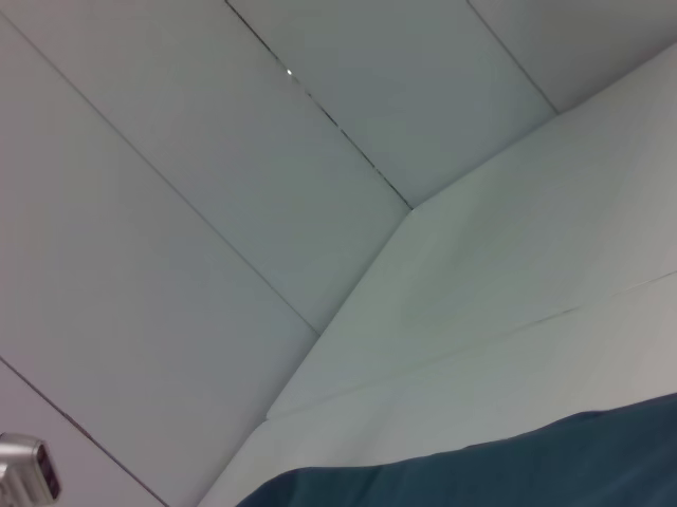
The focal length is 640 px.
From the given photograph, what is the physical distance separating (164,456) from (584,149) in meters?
0.745

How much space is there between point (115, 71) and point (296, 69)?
36.1 centimetres

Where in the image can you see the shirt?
(509, 476)

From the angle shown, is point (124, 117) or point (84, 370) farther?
point (124, 117)

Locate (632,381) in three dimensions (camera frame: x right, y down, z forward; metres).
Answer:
(0.192, 0.084, 0.432)

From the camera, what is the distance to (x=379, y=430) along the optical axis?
0.672 meters

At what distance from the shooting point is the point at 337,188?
1333 mm

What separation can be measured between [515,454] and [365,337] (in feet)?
1.693

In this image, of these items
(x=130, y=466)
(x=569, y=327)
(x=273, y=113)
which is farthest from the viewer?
(x=273, y=113)

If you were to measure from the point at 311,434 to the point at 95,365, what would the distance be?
35.5cm

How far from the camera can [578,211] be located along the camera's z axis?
2.388 feet

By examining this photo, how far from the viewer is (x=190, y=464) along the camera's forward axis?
0.975 metres

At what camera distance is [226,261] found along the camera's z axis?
113.2cm

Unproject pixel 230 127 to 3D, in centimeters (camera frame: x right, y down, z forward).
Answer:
(-22.0, -25.0, 123.5)

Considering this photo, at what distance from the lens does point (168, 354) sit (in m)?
1.016

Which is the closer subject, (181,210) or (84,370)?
(84,370)

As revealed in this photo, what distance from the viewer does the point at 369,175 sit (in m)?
1.394

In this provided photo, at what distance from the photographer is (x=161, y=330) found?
1.023m
